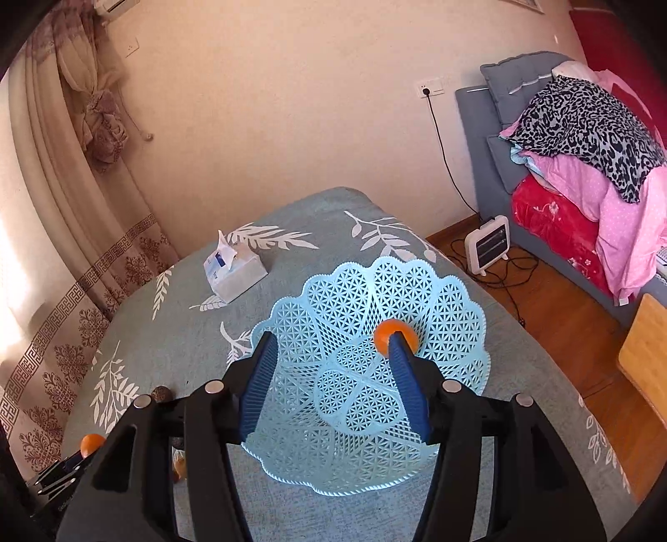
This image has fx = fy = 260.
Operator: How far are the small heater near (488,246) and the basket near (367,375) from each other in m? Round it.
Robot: 1.18 metres
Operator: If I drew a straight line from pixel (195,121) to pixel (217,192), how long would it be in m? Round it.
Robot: 0.37 metres
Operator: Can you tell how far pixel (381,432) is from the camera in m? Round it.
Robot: 0.17 metres
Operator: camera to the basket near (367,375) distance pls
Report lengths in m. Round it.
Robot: 0.22 metres
